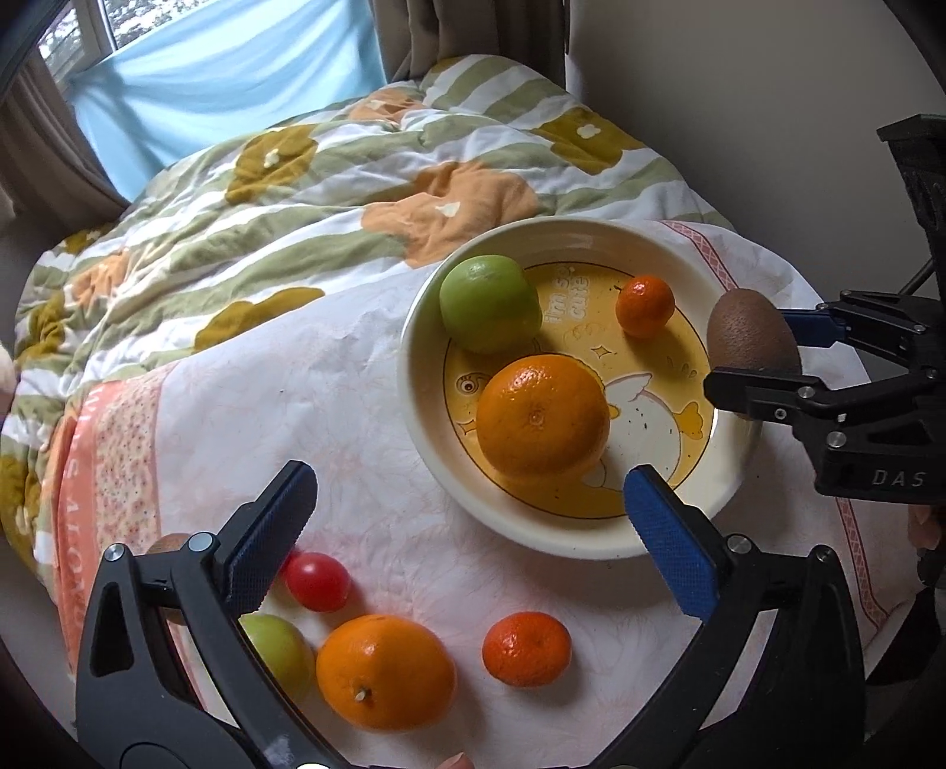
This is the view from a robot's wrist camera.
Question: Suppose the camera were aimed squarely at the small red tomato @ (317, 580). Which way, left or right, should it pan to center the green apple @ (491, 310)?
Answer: right

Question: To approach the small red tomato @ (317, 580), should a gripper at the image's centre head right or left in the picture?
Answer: left

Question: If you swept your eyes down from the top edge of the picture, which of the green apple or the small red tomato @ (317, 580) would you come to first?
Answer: the green apple

